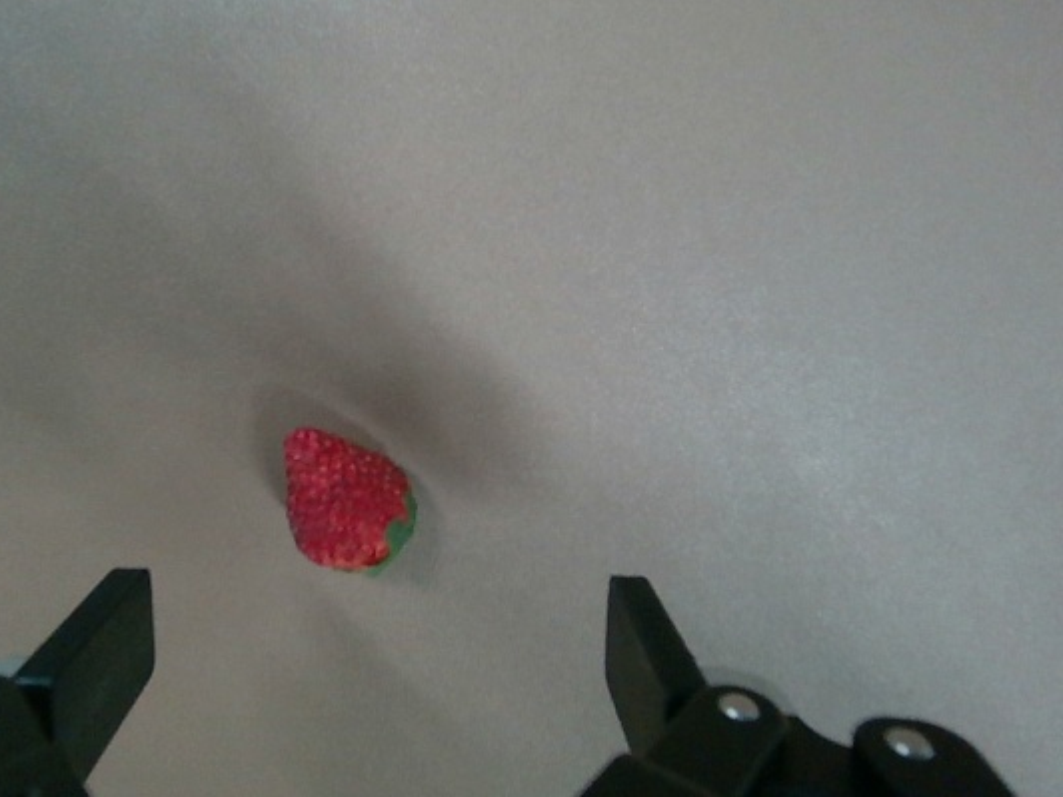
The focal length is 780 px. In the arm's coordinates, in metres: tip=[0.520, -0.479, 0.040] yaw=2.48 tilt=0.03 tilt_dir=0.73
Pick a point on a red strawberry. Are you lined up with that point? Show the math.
Red strawberry: at (350, 506)
Going straight down, the gripper lands at: (388, 566)
Gap right in the image ~ -0.009 m
Gap up in the image ~ 0.015 m
Image right, in the arm's axes = (cos(yaw), sin(yaw)) = (cos(2.48), sin(2.48)) = (-0.789, 0.614)
Image up, in the arm's axes = (-sin(yaw), cos(yaw)) = (-0.614, -0.789)
Move = gap right * image right + gap up * image up = -0.009 * (-0.789, 0.614) + 0.015 * (-0.614, -0.789) = (-0.002, -0.017) m
Target = tip + move = (0.520, -0.479) + (-0.002, -0.017) = (0.518, -0.496) m
Length of the move = sqrt((-0.002)**2 + (-0.017)**2) = 0.017 m
Lined up (within 0.02 m)? 0.017 < 0.02, so yes
